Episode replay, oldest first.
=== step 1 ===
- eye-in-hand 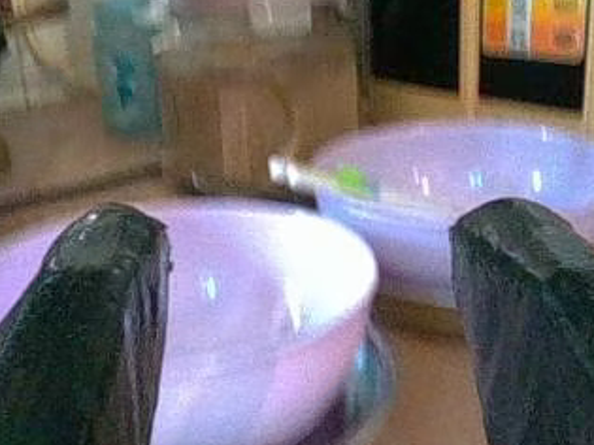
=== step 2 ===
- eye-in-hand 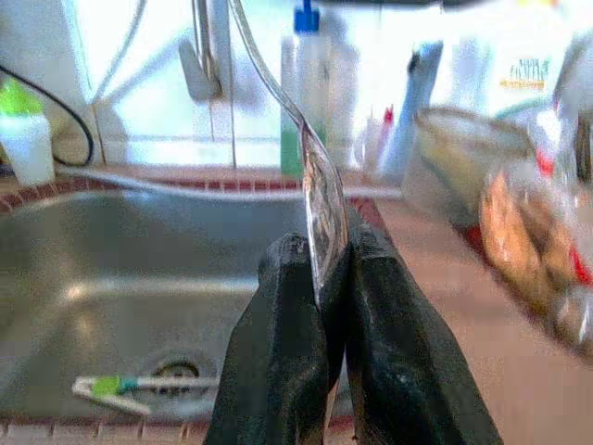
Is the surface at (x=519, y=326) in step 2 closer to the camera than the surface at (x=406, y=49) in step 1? yes
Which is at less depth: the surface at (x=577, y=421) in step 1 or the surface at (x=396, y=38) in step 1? surface at (x=577, y=421) in step 1
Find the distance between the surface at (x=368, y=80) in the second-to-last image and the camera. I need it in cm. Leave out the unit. 55.7
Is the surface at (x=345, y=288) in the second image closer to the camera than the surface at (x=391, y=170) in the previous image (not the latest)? yes
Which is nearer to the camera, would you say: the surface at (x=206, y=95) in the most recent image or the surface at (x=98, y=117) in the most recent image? surface at (x=206, y=95) in the most recent image
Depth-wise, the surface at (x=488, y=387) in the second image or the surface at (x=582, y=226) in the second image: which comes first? surface at (x=488, y=387) in the second image
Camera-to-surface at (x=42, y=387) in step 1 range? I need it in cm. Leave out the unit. 6.3
